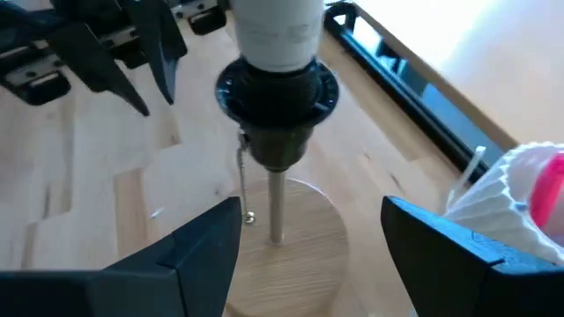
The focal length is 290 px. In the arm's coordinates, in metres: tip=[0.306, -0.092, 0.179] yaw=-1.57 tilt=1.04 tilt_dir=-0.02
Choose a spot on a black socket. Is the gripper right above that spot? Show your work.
Black socket: pixel (278, 88)
Where the gripper would land: (291, 311)
Gap right in the image: about -0.015 m
Gap up in the image: about 0.039 m
Image right, in the arm's axes = (cos(yaw), sin(yaw)) = (cos(-1.57), sin(-1.57)) = (0.001, -1.000)
Image up, in the arm's axes = (-sin(yaw), cos(yaw)) = (1.000, 0.001)
Move = gap right * image right + gap up * image up = -0.015 * (0.001, -1.000) + 0.039 * (1.000, 0.001) = (0.039, 0.015) m
Target = tip + move = (0.306, -0.092) + (0.039, 0.015) = (0.345, -0.077) m
Distance to move = sqrt(0.039^2 + 0.015^2) = 0.042 m
Lined up (within 0.02 m)? 0.042 >= 0.02, so no
